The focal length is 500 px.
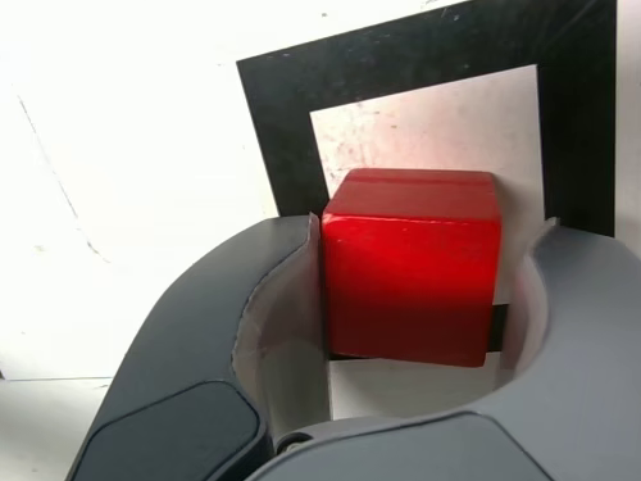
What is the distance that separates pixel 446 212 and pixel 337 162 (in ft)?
0.16

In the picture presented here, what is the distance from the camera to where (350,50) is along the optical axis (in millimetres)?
138

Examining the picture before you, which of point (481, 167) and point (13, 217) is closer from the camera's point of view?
point (481, 167)

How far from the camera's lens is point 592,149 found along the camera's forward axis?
13.5 centimetres

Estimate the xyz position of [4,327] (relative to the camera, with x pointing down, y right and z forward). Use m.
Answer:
(0.039, -0.141, 0.218)

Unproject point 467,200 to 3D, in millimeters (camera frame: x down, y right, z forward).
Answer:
(-9, 35, 120)

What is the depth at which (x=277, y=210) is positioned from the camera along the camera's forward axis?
0.537ft

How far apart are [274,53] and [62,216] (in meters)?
0.10

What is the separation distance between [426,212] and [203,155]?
0.263ft

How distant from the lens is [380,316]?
0.398 ft

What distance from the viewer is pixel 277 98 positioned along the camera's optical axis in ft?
0.49

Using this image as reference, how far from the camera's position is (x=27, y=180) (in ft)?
0.59

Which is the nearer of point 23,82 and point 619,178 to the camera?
point 619,178

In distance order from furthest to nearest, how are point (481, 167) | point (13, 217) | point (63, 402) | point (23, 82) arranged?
point (63, 402) > point (13, 217) > point (23, 82) > point (481, 167)

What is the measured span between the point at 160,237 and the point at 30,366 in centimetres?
10.7

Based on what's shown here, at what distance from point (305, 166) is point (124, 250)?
0.08m

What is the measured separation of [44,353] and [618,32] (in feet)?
0.79

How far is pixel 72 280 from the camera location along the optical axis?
0.644 feet

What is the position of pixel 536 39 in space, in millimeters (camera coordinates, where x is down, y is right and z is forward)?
(-50, 54, 127)

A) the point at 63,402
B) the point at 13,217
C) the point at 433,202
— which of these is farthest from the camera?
the point at 63,402

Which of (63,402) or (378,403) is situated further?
(63,402)

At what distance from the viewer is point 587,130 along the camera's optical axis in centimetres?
13.3

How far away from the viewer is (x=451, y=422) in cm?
6.1
